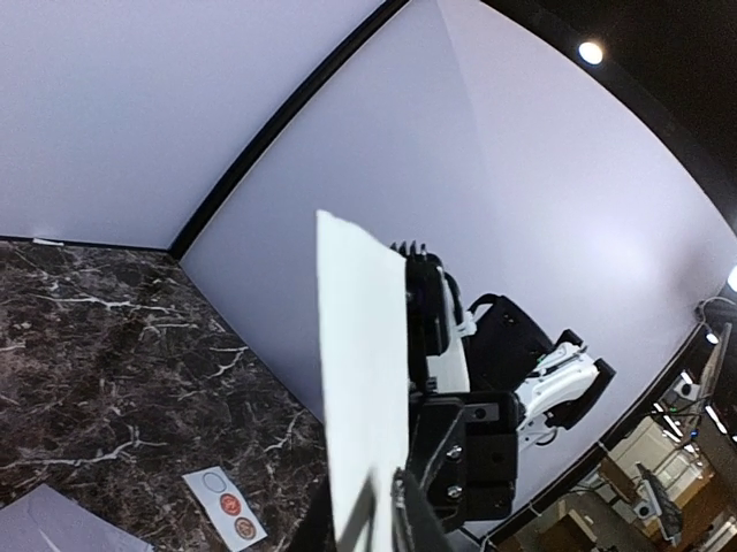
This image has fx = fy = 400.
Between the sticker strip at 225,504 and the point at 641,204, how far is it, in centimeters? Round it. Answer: 91 cm
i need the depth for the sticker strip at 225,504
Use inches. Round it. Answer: 16 in
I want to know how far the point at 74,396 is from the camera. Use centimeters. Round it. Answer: 37 cm
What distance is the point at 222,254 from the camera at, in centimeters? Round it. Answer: 90 cm
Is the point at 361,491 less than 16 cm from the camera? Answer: yes
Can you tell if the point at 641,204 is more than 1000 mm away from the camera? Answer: no
